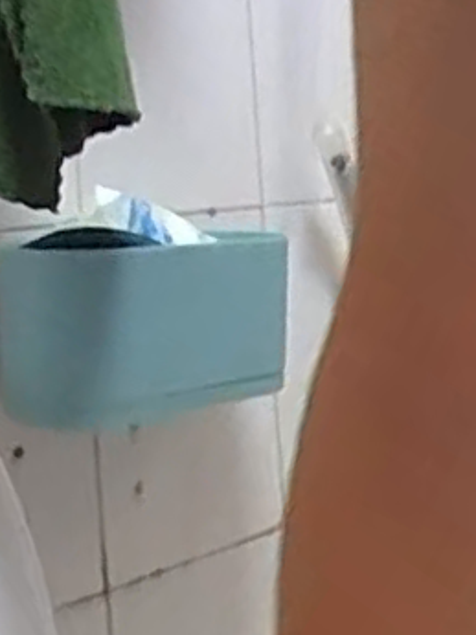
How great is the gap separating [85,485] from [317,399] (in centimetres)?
69.1

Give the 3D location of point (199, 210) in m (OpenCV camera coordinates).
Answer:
(-0.035, -0.098, 0.997)

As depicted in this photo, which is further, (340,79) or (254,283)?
(340,79)

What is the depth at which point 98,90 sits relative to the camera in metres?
0.660

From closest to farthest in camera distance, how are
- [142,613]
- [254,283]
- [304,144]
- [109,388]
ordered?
[109,388] → [254,283] → [142,613] → [304,144]

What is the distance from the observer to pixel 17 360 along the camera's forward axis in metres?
0.798

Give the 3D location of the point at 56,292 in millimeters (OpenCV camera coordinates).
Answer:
(-127, -18, 777)

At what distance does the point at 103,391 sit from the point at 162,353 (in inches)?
2.23

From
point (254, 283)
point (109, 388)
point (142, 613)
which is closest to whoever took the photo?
point (109, 388)

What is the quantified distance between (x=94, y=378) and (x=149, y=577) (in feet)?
0.867

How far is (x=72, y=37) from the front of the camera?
25.12 inches

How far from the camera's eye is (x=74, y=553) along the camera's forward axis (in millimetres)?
917

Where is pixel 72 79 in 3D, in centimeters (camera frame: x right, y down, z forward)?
(-9.7, -13.9, 63.7)

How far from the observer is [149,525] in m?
0.964

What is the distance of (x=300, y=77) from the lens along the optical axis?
1.093m

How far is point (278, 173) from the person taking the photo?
3.533 ft

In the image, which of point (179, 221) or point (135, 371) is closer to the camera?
point (135, 371)

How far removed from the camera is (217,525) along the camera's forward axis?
3.313 ft

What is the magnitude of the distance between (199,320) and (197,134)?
0.231m

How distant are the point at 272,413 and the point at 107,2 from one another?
47.6cm

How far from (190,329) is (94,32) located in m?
0.255

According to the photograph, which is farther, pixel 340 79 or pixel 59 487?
pixel 340 79

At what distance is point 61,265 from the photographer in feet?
2.533
